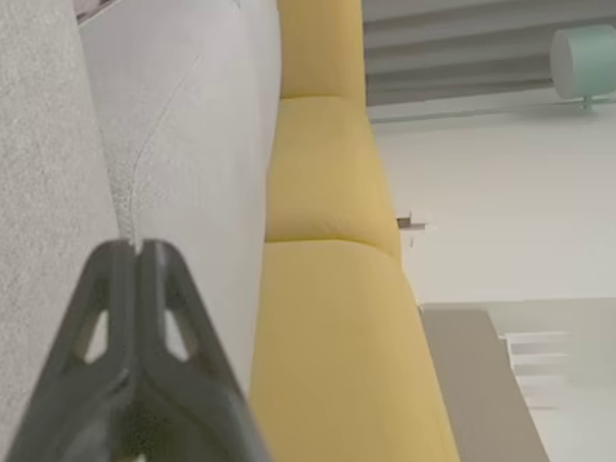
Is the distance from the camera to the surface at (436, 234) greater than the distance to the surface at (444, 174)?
No
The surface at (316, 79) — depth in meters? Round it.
2.9 meters
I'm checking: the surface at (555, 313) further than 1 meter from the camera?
Yes
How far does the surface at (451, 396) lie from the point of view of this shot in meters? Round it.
1.8 meters
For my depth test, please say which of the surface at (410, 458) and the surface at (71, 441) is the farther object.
The surface at (410, 458)
